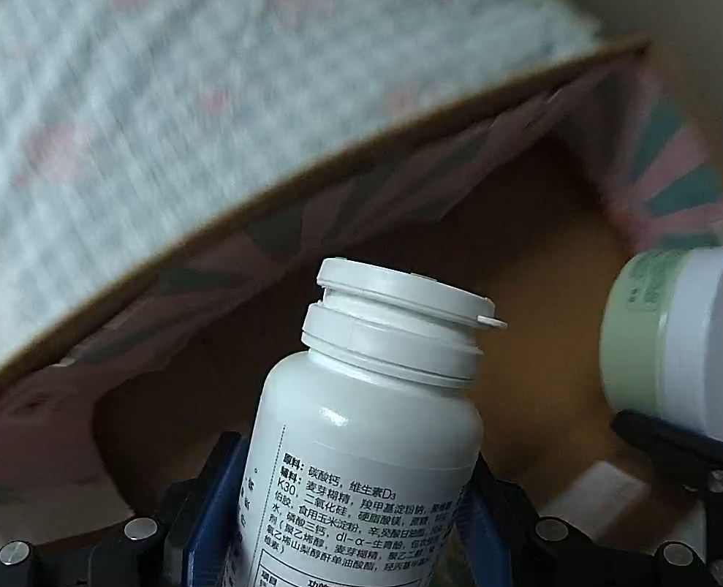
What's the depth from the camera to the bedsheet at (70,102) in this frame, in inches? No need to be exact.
8 inches from the camera.
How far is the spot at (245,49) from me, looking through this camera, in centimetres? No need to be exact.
Estimated at 22 centimetres.
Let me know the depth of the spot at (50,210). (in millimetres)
It's roughly 196 millimetres from the lens.
